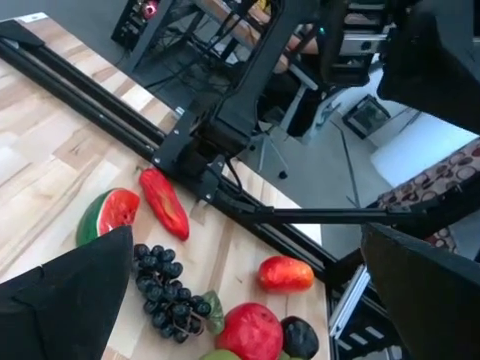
- What three-part shift, in the hand's frame, reaches the red fruit at x=251, y=336? No need to be exact.
- 3 cm to the right, 25 cm down, 20 cm forward
- What is the lateral distance, with direction, from the gripper tips to the watermelon slice at x=109, y=214? No need to be exact.
- 15 cm to the left
- The watermelon slice at x=109, y=214: how far in front of the fingers, along the direction the hand points? No need to be exact.
- 27 cm
